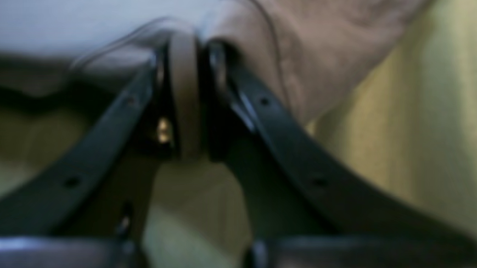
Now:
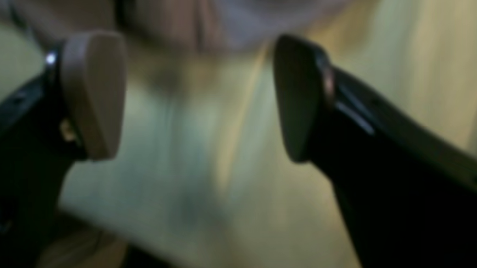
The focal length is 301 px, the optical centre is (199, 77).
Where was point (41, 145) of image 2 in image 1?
on the gripper
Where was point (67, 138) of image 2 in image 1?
on the gripper
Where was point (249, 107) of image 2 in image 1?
hidden
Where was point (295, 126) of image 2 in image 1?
on the gripper
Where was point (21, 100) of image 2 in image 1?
on the gripper
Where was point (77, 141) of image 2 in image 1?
on the gripper
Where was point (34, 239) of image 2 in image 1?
on the gripper
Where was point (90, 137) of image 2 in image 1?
on the gripper
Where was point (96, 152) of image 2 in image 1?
on the gripper
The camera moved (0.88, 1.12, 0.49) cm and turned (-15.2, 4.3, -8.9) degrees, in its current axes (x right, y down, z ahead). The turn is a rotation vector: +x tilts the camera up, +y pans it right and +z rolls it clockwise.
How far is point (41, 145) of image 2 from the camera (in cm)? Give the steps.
In image 1: it moves with the camera, so can't triangulate
Depth ≈ 7.5 cm
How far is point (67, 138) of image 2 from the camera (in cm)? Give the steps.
In image 1: it moves with the camera, so can't triangulate
Depth ≈ 8.4 cm
